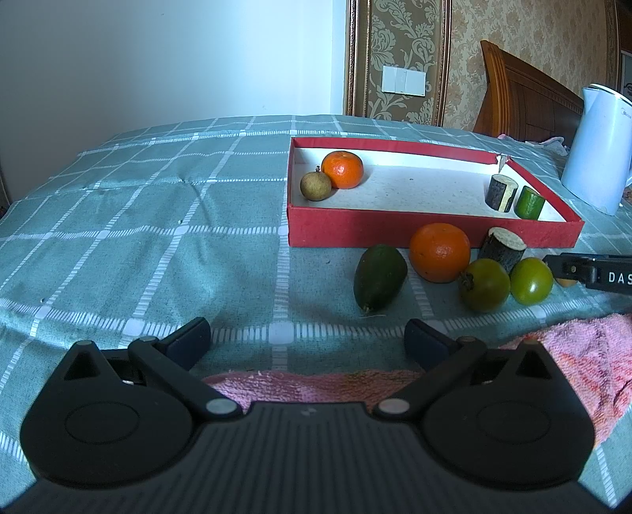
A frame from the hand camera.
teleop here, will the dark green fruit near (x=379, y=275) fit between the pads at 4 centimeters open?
Yes.
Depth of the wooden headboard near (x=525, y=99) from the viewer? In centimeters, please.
92.8 centimeters.
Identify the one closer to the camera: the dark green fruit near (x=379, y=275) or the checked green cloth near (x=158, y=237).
The dark green fruit.
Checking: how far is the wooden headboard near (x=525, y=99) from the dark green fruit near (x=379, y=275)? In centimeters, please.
141.0 centimeters.
